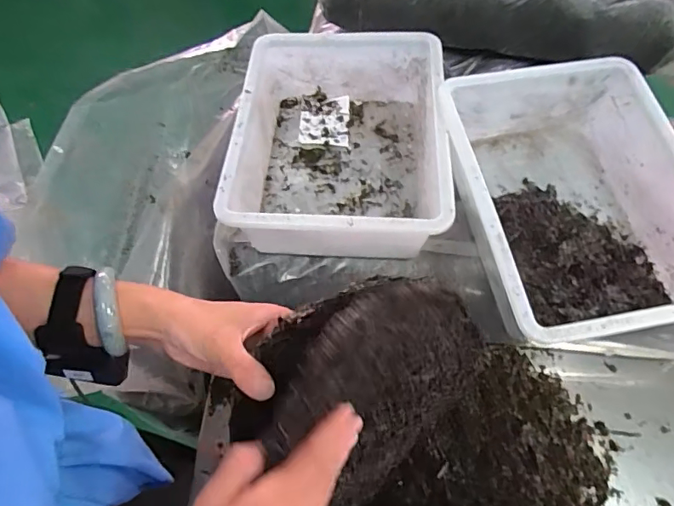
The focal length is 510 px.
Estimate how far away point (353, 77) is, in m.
0.650
